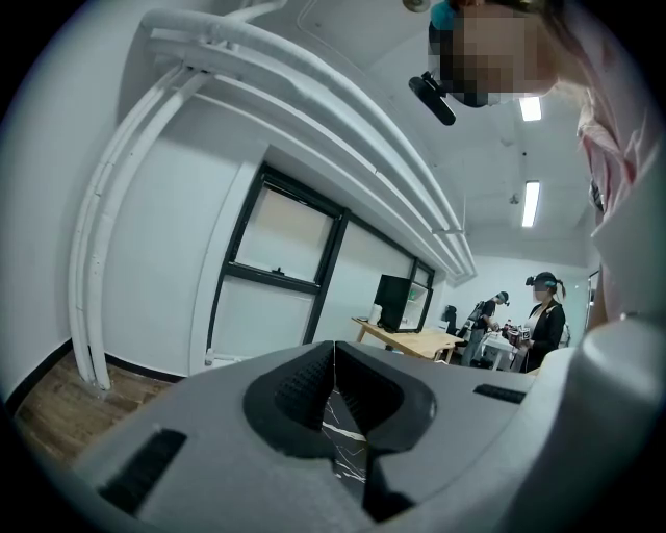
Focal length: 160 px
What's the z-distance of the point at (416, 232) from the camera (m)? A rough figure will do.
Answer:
2.0
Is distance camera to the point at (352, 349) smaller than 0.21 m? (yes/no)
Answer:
yes
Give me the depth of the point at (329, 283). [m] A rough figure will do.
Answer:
1.6
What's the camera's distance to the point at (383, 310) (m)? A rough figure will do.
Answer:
1.4
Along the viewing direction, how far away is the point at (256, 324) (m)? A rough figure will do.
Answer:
1.3
